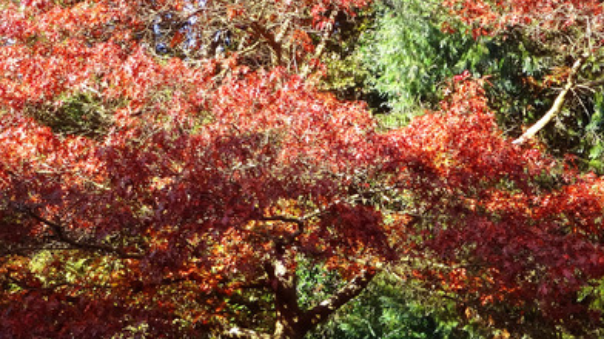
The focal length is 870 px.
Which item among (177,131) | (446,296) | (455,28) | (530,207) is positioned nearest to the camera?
(177,131)

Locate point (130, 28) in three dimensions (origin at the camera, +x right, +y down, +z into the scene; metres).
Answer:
(-1.88, -1.54, 9.48)

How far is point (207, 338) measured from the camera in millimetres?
10816

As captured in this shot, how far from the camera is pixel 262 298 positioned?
1062 centimetres

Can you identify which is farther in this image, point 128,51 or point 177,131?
point 128,51

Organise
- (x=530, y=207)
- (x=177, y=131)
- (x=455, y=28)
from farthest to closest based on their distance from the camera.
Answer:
1. (x=455, y=28)
2. (x=530, y=207)
3. (x=177, y=131)

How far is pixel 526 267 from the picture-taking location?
7.17 m

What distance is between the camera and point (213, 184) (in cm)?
594

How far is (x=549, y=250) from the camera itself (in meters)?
6.85

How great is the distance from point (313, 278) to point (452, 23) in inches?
161

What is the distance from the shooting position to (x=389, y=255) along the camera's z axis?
22.7 feet

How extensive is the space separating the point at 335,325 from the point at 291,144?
7206 millimetres

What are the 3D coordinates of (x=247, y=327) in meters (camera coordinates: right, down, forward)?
(-0.65, 1.87, 10.31)

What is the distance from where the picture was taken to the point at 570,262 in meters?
6.94

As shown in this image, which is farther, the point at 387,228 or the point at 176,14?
the point at 176,14

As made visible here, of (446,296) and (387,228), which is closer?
(387,228)

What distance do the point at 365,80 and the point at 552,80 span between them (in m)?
3.01

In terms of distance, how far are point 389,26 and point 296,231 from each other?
5.40m

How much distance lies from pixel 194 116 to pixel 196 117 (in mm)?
20

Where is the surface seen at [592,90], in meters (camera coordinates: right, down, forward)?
(3.78, -1.03, 11.20)

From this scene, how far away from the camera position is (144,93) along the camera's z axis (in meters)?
6.95

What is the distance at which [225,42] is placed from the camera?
452 inches

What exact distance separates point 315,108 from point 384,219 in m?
1.64
